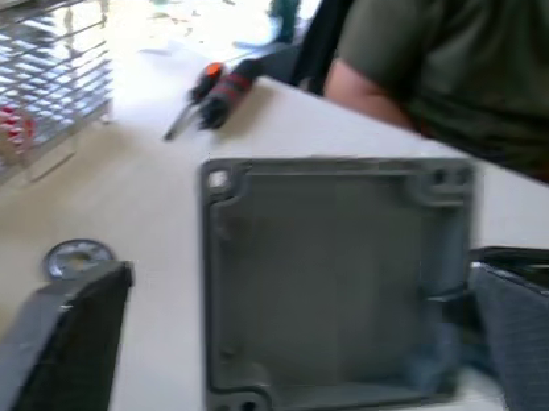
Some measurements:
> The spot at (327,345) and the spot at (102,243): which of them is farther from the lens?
the spot at (102,243)
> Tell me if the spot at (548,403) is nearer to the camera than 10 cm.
yes
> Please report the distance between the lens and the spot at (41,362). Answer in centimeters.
6.1 cm
